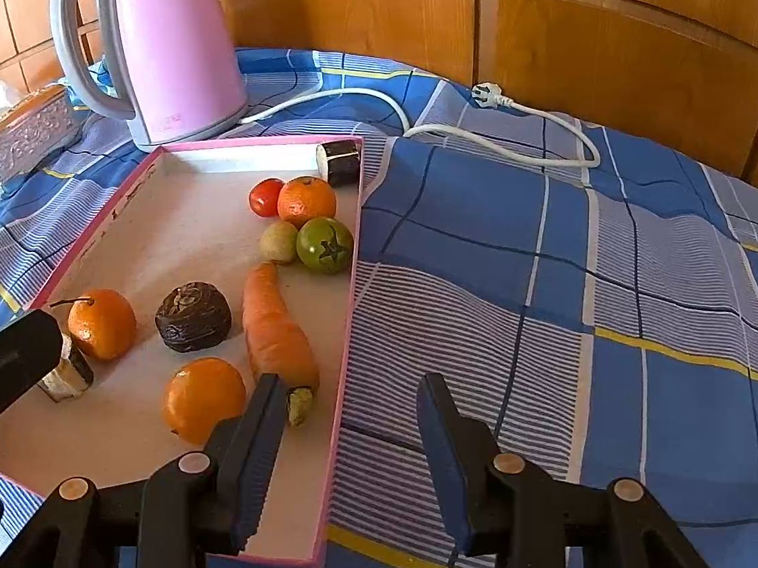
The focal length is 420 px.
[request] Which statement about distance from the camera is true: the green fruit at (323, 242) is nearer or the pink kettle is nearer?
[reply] the green fruit is nearer
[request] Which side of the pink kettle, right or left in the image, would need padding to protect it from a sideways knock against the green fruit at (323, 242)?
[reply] right
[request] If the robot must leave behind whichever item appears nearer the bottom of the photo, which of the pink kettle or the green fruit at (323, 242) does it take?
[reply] the pink kettle
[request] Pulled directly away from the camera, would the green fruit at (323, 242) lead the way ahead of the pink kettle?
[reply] no
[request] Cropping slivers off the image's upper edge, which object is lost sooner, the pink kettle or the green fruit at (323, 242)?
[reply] the pink kettle
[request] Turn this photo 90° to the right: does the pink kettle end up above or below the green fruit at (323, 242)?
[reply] above
